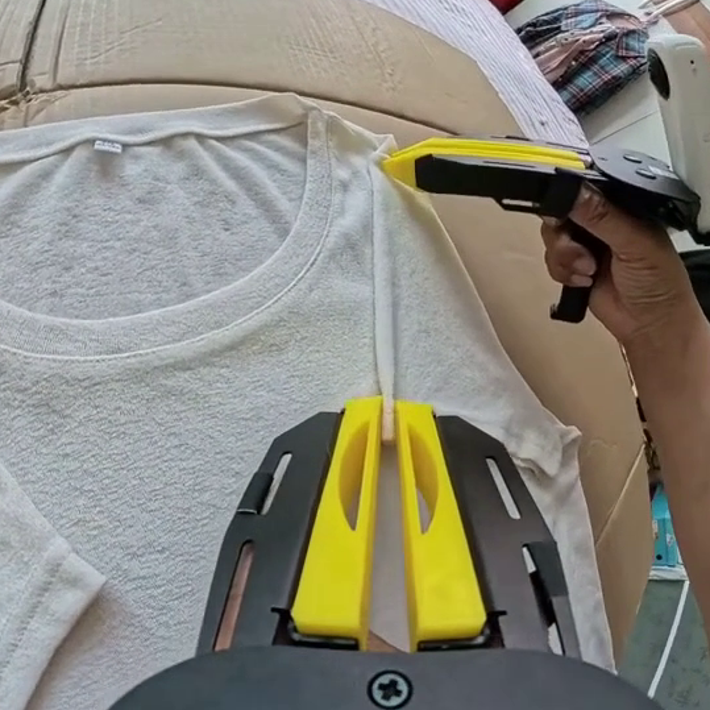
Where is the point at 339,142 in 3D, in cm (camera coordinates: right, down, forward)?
(-1.9, -22.6, 36.3)

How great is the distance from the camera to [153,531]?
18.4 centimetres

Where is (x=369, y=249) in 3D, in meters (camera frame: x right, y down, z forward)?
(0.013, -0.100, 0.347)

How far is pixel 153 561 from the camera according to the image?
0.581 feet

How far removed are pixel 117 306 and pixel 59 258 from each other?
55 mm

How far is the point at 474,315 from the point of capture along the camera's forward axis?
1.337ft

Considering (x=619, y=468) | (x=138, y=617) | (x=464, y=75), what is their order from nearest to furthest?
(x=138, y=617), (x=619, y=468), (x=464, y=75)

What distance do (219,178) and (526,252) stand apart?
1.613 ft

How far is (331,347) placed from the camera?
29.2 centimetres

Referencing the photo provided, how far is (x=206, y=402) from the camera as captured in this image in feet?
0.744

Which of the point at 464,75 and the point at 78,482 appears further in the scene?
the point at 464,75

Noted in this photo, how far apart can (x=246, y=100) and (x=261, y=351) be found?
26.9 cm

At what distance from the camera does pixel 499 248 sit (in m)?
0.520

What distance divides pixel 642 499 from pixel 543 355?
0.546m

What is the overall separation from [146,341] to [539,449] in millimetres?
418

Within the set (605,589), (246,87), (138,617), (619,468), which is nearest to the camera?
(138,617)

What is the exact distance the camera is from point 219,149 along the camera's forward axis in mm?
288

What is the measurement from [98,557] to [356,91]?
0.563 metres

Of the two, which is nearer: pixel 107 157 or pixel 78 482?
pixel 78 482

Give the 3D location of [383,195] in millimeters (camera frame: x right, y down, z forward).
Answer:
(29, -170, 378)

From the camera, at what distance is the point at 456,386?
35.6cm

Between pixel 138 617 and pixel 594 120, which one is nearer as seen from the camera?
pixel 138 617

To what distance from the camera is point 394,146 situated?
39.8 cm
